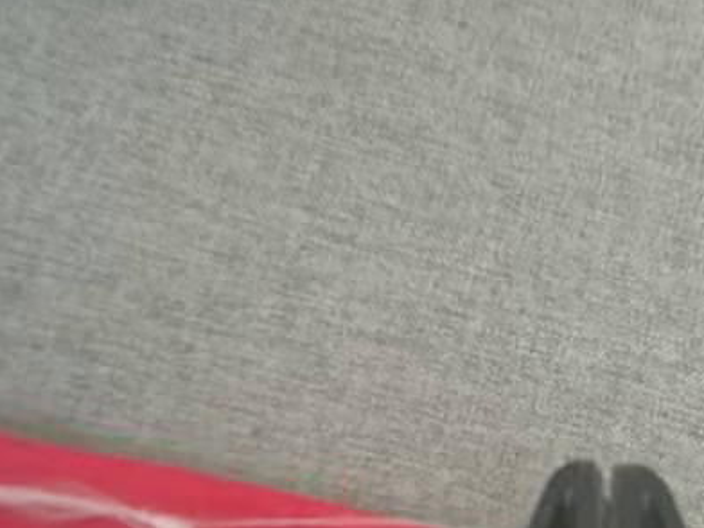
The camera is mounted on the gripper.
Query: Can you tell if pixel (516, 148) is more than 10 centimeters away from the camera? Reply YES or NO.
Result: YES.
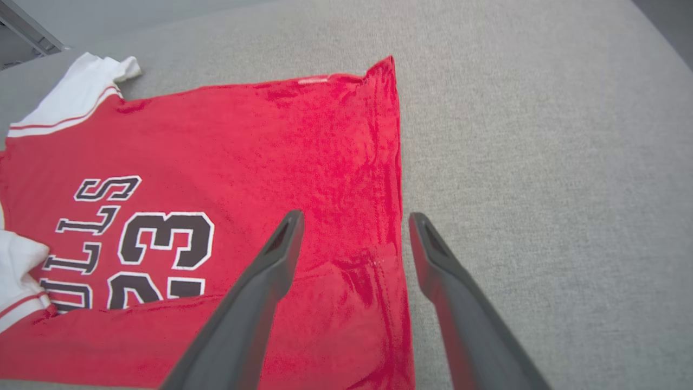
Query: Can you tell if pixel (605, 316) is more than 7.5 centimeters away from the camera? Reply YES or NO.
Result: YES.
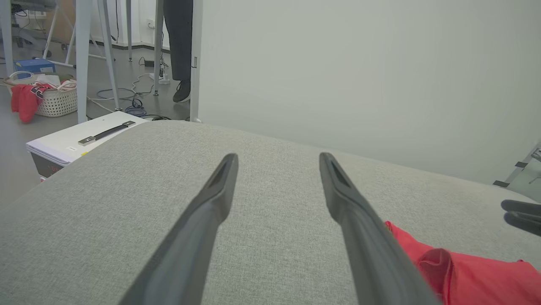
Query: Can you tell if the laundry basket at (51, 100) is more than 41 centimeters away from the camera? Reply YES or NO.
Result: YES.
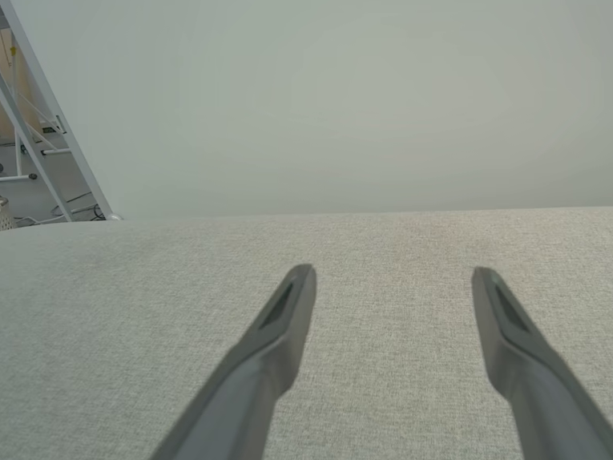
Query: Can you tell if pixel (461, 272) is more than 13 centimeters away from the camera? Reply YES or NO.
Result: YES.
